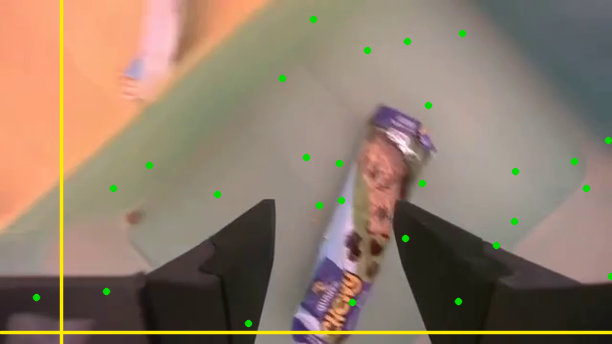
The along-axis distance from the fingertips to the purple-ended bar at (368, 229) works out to 4 centimeters.
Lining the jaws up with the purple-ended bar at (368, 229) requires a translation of 2 centimeters right and 3 centimeters down.
